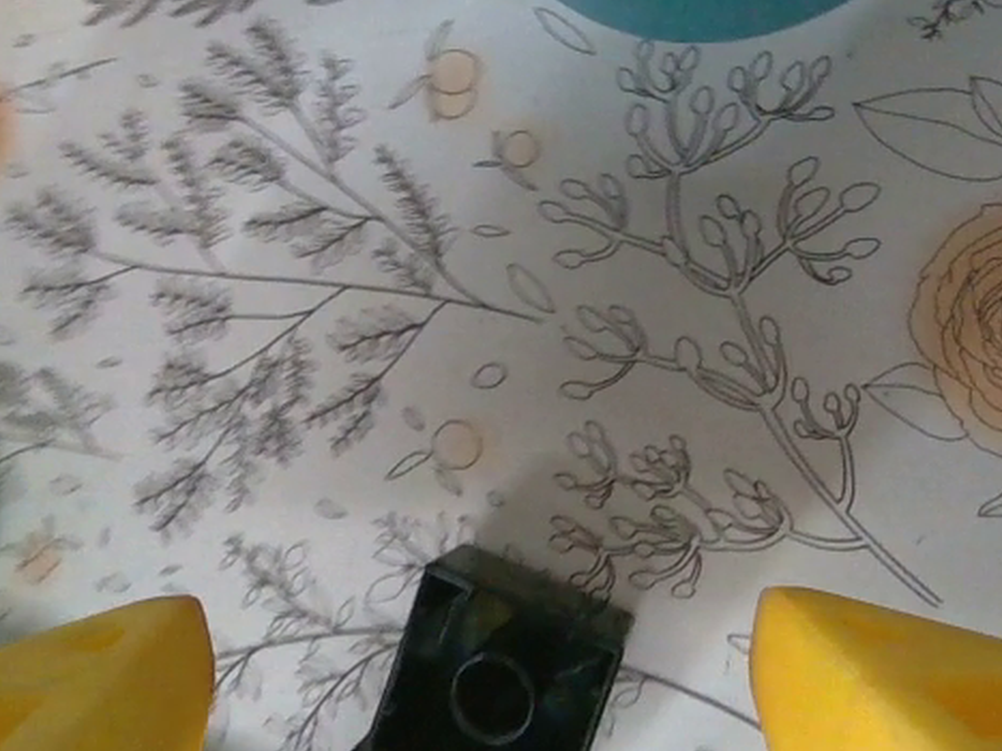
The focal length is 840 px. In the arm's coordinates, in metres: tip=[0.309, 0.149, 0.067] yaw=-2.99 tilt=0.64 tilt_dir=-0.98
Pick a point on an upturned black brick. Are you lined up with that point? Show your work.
Upturned black brick: pixel (498, 691)
Where the gripper would land if lowered straight down: (553, 579)
Gap right in the picture ≈ -0.007 m
Gap up in the picture ≈ -0.015 m
Picture right, in the arm's axes = (cos(yaw), sin(yaw)) = (cos(-2.99), sin(-2.99)) = (-0.989, -0.151)
Picture up, in the arm's axes = (-sin(yaw), cos(yaw)) = (0.151, -0.989)
Move = gap right × picture right + gap up × picture up = -0.007 × (-0.989, -0.151) + (-0.015) × (0.151, -0.989) = (0.005, 0.016) m
New position = tip + move = (0.309, 0.149) + (0.005, 0.016) = (0.314, 0.165) m
Distance to move = √(0.005² + 0.016²) = 0.017 m
Lined up (within 0.02 m)? 0.017 < 0.02, so yes
